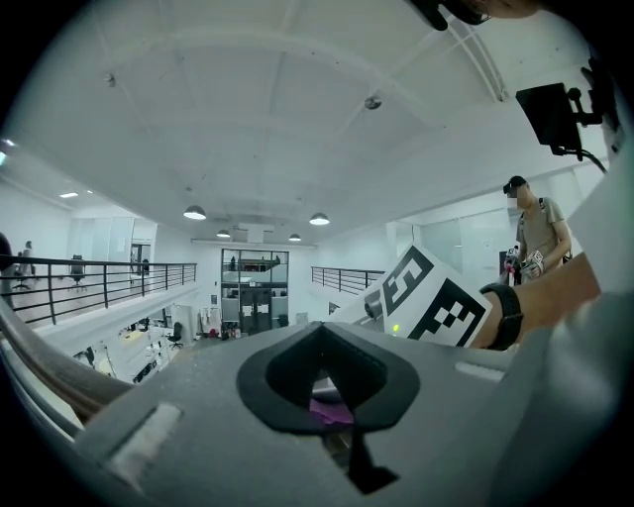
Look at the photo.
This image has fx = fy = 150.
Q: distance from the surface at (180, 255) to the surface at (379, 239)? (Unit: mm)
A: Approximately 7110 mm
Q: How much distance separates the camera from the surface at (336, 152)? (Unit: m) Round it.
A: Approximately 3.00 m
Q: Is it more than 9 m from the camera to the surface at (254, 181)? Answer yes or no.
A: No
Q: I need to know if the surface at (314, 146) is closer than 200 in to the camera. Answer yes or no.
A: Yes
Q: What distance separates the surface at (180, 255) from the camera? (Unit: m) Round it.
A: Approximately 4.67 m
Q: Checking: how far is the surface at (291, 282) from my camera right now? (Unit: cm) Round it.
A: Approximately 762 cm
